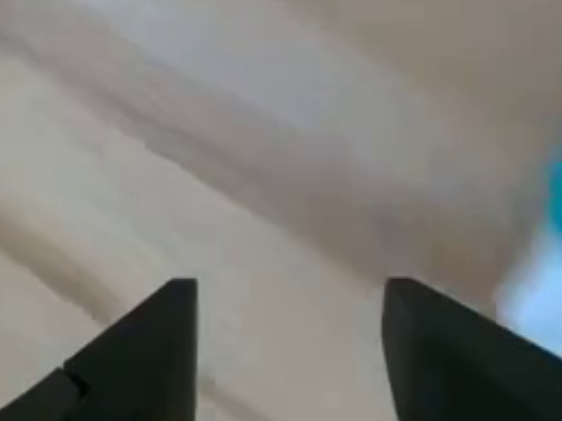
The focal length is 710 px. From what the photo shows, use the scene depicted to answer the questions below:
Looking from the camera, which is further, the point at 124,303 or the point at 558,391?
the point at 124,303

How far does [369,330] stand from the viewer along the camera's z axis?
0.164 m

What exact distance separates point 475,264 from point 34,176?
0.114 metres

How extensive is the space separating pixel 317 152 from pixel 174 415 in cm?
9.2

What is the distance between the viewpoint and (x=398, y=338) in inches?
3.98

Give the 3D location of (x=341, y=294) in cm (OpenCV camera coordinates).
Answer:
(1.3, 1.9, 16.6)

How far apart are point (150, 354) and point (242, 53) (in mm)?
105

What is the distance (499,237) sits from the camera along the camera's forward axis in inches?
6.11

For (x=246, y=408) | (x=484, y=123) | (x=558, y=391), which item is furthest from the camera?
(x=246, y=408)

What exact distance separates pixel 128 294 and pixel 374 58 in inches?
3.34

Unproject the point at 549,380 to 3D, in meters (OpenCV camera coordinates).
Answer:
(0.027, 0.017, 0.075)

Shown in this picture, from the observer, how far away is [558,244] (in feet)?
0.498

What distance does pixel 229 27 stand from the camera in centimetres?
16.8

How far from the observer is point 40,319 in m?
0.189

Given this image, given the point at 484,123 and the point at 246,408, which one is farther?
the point at 246,408

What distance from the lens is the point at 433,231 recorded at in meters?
0.159

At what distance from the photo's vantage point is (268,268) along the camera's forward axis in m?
0.170

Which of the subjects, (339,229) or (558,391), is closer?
(558,391)

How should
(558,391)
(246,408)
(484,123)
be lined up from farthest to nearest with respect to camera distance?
(246,408) → (484,123) → (558,391)

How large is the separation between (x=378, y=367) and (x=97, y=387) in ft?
0.342

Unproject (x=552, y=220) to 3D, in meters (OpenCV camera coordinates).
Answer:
(0.055, 0.002, 0.152)

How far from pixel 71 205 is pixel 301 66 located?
7.1cm

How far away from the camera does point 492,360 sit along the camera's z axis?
0.079 metres
